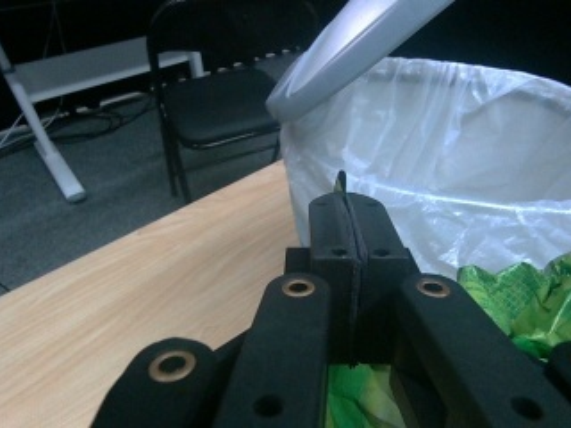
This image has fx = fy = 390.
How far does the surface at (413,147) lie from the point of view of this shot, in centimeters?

roughly 33.4 cm

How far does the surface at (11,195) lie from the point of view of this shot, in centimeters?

roughly 153.8 cm

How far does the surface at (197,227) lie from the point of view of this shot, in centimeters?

roughly 52.2 cm

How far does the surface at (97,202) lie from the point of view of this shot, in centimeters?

roughly 149.8 cm

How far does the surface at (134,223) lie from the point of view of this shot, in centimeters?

roughly 140.6 cm

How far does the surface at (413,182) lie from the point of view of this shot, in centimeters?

roughly 34.3 cm

